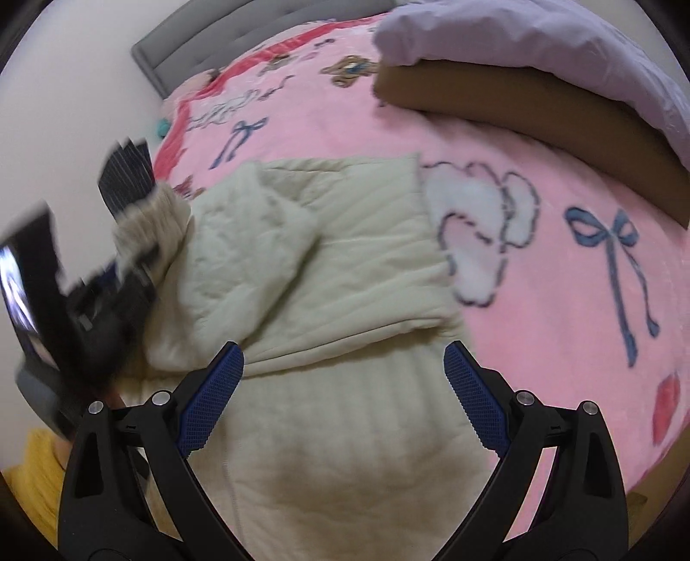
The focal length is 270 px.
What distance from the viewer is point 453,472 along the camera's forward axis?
0.158m

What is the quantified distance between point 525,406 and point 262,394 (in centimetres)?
23.1

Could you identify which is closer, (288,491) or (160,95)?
(288,491)

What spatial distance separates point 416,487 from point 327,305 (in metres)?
0.184

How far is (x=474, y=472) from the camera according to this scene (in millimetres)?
153

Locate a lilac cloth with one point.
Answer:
[538,39]

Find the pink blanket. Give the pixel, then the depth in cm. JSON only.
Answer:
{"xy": [560, 268], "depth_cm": 20.9}

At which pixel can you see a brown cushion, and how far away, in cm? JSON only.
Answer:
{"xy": [538, 108], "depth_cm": 22.2}

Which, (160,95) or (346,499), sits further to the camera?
(160,95)

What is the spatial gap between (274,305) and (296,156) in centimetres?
28.8

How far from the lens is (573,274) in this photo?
201 millimetres

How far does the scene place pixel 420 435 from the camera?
0.178m

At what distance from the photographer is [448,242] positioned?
26.4cm

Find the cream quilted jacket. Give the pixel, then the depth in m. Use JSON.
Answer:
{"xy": [327, 431], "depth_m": 0.201}

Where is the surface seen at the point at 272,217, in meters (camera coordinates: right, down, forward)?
(-0.072, -0.059, 0.256)

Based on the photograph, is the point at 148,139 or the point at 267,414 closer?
the point at 267,414

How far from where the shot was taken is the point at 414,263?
0.226 m

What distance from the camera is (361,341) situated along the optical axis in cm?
22.0

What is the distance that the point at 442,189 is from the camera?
294mm

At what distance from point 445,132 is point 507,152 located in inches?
3.91

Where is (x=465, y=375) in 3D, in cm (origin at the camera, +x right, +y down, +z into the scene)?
(4.8, 3.9, 9.2)
